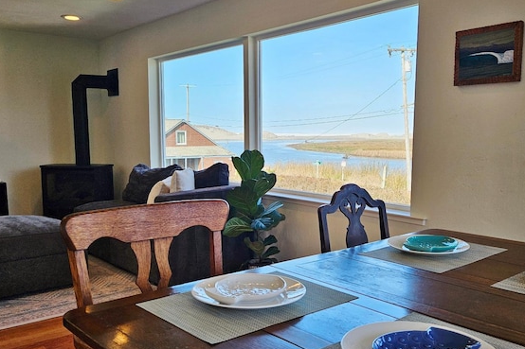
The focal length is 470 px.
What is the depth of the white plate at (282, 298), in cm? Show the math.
Opposite edges: (191, 290), (305, 290)
Physical size ≈ 28.1 cm
Size in the image = 305 - 191 = 114 px
Distance = focal length * physical size / size in the image = 470 * 28.1 / 114 = 115.9 cm
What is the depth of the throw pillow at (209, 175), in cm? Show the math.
Opposite edges: (194, 175), (229, 175)
Physical size ≈ 30.2 cm
Size in the image = 229 - 194 = 35 px
Distance = focal length * physical size / size in the image = 470 * 30.2 / 35 = 405.5 cm
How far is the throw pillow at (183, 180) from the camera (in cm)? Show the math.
Opposite edges: (170, 181), (194, 181)
Physical size ≈ 19.9 cm
Size in the image = 194 - 170 = 24 px
Distance = focal length * physical size / size in the image = 470 * 19.9 / 24 = 389.7 cm
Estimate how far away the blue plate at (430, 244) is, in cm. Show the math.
Opposite edges: (403, 242), (458, 245)
Physical size ≈ 19.6 cm
Size in the image = sqrt((458 - 403)^2 + (245 - 242)^2) = 55 px
Distance = focal length * physical size / size in the image = 470 * 19.6 / 55 = 167.5 cm
